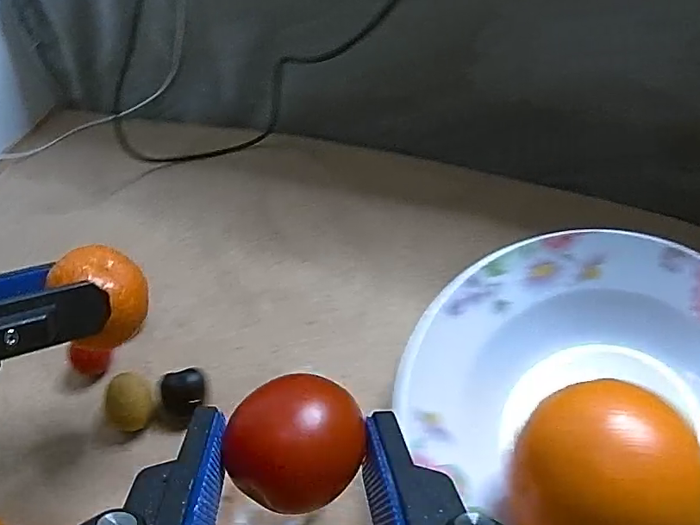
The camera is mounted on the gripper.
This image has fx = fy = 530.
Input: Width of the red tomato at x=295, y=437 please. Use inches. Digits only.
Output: 1.1
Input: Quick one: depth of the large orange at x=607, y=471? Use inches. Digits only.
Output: 4.7
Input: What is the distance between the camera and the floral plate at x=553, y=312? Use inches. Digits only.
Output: 8.5
